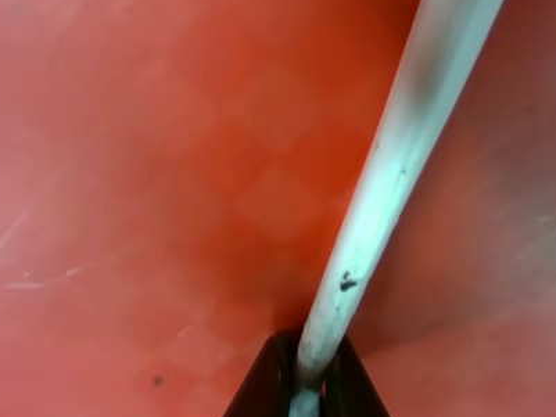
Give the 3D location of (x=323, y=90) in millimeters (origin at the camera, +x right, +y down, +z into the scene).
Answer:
(7, -19, 71)

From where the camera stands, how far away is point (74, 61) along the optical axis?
0.230 ft

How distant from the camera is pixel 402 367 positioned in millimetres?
99

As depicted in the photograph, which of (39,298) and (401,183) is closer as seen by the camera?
(401,183)

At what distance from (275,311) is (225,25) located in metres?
0.056

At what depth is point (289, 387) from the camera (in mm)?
82

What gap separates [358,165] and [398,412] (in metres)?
0.064

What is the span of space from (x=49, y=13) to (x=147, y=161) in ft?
0.085

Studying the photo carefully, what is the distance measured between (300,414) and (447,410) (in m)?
0.045

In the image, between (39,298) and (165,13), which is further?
(39,298)

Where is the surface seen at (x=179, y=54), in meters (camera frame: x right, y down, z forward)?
(-0.015, -0.024, 0.070)

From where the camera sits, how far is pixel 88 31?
6.8 cm

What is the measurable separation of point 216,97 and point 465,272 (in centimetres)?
5.8

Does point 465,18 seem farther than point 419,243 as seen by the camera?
No

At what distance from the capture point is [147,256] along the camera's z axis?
0.286 ft

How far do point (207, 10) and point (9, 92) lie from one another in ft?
0.111

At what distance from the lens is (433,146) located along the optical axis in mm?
70

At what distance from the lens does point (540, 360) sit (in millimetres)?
103

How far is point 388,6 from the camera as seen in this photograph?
0.064 m

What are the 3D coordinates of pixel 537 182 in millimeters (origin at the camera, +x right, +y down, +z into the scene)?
(48, -5, 80)

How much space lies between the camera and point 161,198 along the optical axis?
8.1cm
